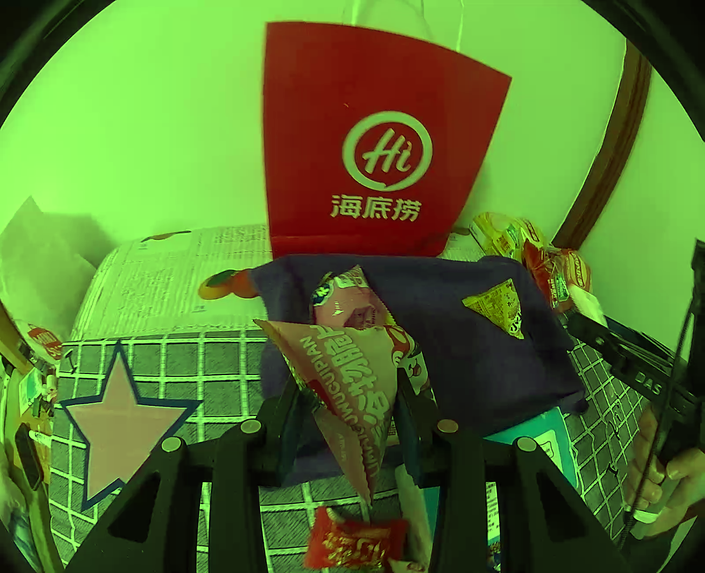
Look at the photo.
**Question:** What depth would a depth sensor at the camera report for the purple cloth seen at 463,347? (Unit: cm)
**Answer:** Approx. 27.6cm.

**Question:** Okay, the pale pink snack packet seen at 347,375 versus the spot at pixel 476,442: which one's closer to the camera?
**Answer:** The spot at pixel 476,442.

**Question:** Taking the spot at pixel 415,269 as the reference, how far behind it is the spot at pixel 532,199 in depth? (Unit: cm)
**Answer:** Approx. 13.2cm.

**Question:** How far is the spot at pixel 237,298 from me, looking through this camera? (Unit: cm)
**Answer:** Approx. 28.3cm.

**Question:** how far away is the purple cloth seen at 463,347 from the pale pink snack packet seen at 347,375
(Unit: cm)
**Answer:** Approx. 22.0cm.

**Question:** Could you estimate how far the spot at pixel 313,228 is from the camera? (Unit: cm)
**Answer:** Approx. 28.0cm.

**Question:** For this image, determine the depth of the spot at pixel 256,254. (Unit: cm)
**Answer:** Approx. 33.3cm.

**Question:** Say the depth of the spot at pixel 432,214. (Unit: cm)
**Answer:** Approx. 28.5cm.

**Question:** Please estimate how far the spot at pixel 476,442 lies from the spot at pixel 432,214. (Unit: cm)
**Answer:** Approx. 27.0cm.

